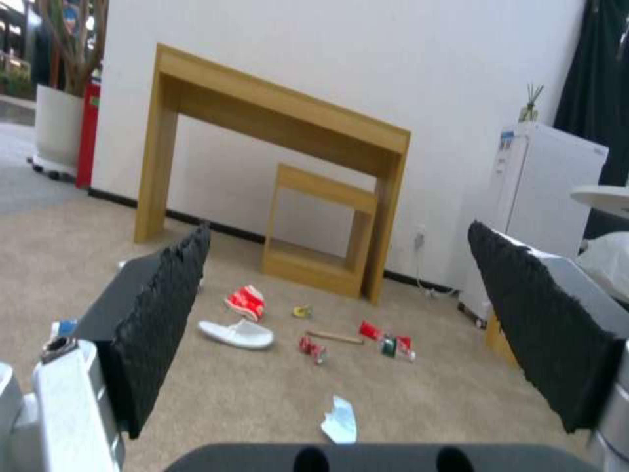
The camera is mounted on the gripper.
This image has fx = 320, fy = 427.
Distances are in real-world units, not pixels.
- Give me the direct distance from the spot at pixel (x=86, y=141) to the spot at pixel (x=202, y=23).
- About 1.02 meters.
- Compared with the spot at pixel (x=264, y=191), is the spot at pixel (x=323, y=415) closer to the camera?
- Yes.
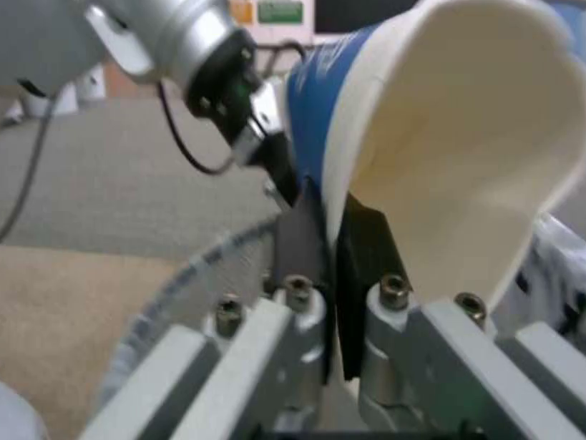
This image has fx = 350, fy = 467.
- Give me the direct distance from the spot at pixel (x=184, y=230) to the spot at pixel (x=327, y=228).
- About 1.14 meters.
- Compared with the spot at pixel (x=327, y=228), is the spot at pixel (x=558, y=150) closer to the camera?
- No.
